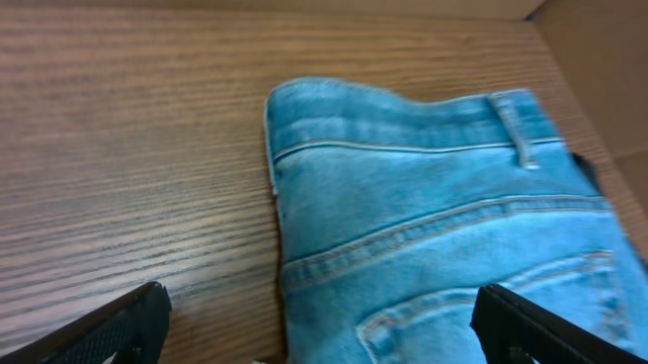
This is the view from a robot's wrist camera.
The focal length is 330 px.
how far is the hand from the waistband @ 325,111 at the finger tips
8.6 centimeters from the fingertips.
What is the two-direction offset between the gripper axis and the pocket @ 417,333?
Aligning the claw with the pocket @ 417,333 in gripper coordinates takes 4.1 centimeters to the right and 4.6 centimeters down.
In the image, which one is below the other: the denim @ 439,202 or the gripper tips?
In the image, the gripper tips are below the denim @ 439,202.
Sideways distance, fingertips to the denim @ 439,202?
Looks like 5.5 centimeters to the right.
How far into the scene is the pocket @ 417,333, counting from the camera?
13.9 centimeters from the camera.
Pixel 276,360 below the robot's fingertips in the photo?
Yes.
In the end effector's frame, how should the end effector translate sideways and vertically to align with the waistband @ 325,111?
Move the gripper 0.2 centimeters to the right and 3.7 centimeters up.
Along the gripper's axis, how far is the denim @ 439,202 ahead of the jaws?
6.4 centimeters from the fingertips.
